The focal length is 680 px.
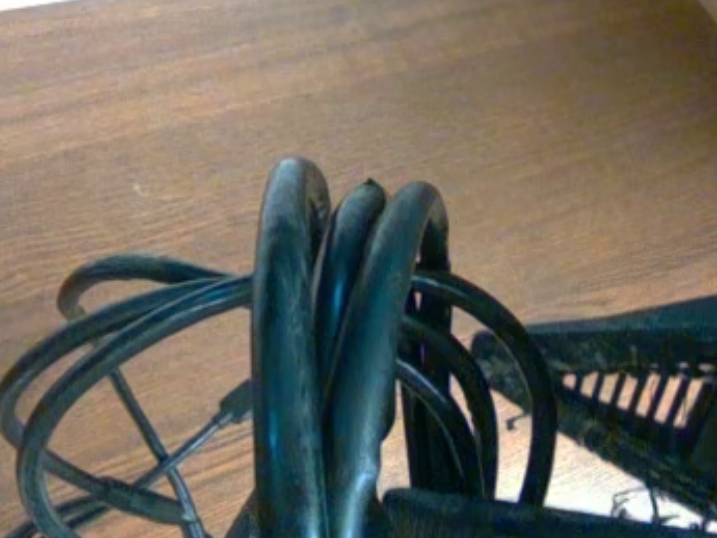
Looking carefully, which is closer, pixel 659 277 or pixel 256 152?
pixel 256 152

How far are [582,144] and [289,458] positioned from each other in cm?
65.0

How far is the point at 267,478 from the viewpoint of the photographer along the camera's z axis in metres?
0.074

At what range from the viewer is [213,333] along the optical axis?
0.479 m

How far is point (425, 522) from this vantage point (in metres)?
0.134

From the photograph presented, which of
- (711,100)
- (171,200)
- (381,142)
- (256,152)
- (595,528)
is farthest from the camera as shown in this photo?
(711,100)

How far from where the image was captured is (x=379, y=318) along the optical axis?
8.9 cm

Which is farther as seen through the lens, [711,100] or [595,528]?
[711,100]

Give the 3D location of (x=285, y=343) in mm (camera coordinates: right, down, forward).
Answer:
(-9, 9, 79)

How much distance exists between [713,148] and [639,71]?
0.113 m

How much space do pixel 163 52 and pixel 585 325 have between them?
19.83 inches

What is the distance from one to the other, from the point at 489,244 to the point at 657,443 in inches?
16.12

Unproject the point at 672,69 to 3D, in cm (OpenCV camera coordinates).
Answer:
(34.3, -21.9, 75.6)

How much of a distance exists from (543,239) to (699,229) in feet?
0.580

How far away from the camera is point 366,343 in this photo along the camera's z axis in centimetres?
8.7

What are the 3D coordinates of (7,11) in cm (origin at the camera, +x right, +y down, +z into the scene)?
(-29.1, -21.4, 54.6)

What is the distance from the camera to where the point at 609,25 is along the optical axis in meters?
0.760

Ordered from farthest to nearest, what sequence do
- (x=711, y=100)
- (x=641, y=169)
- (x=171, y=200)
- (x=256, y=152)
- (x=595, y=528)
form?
(x=711, y=100) → (x=641, y=169) → (x=256, y=152) → (x=171, y=200) → (x=595, y=528)

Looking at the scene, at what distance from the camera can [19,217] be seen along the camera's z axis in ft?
1.561

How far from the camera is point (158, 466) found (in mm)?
410

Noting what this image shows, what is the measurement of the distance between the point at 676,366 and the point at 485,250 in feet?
1.379

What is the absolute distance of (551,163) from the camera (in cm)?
64.4

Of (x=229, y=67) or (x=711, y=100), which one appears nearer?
(x=229, y=67)
